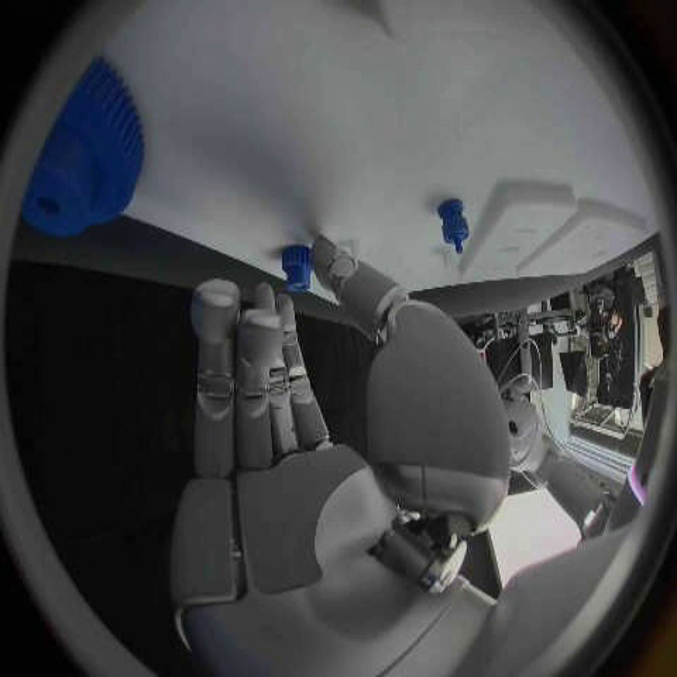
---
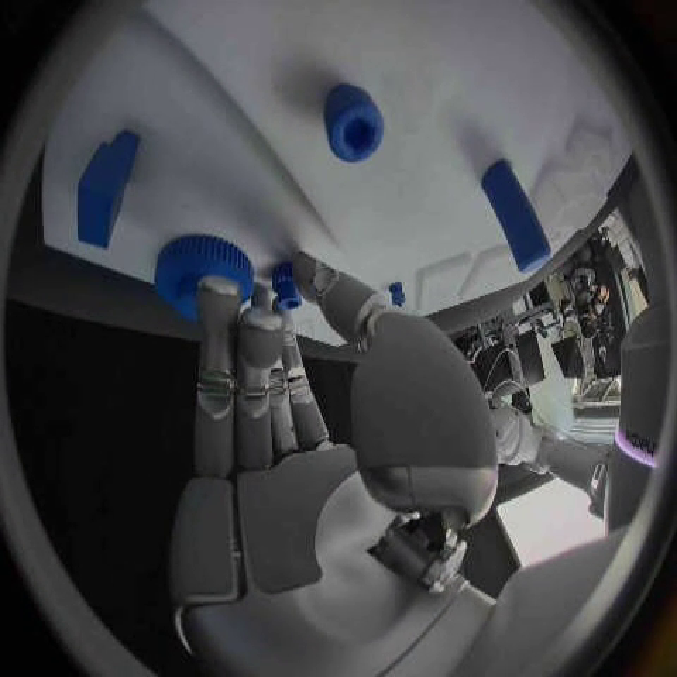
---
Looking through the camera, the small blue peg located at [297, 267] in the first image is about 119 mm away.
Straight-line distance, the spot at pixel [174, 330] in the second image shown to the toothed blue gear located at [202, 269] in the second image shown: 152 mm.
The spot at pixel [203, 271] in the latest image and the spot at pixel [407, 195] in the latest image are 103 mm apart.
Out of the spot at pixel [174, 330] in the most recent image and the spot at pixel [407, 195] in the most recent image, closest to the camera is the spot at pixel [407, 195] in the most recent image.
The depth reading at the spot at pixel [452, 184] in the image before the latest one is 68 mm.
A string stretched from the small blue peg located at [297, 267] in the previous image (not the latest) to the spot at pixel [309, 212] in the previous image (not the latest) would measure 35 mm.
